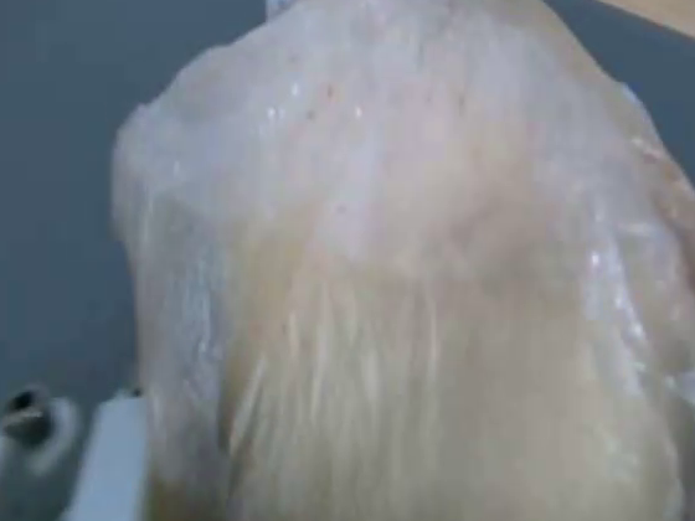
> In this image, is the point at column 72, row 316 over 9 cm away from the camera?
Yes.
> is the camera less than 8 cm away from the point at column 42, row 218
No.
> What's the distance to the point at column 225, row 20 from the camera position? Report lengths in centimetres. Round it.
Approx. 16 cm.
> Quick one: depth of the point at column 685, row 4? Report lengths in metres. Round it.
Approx. 0.17 m.
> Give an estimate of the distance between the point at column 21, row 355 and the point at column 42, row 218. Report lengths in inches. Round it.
Approx. 1 in.
